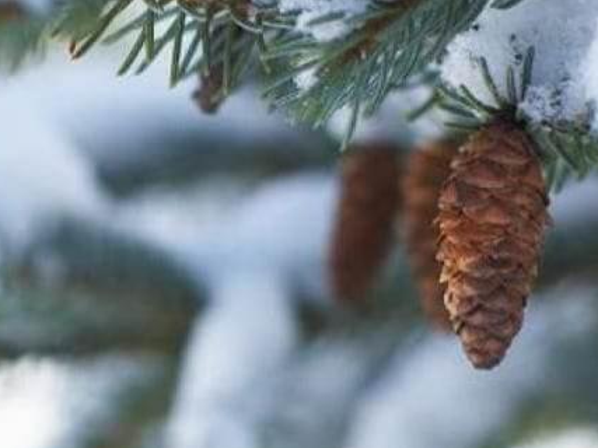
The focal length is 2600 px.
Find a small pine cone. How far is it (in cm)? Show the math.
Pixel: (490, 237)
Edges: (481, 367), (500, 122)
Size in pixels = √((500 - 481)² + (367 - 122)²) = 246 px
Actual size ≈ 5.5 cm
Depth = focal length × actual size / size in pixels = 2600 × 5.5 / 246 = 58.1 cm
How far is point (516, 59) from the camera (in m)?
0.593
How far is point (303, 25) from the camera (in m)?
0.567
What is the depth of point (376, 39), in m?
0.565
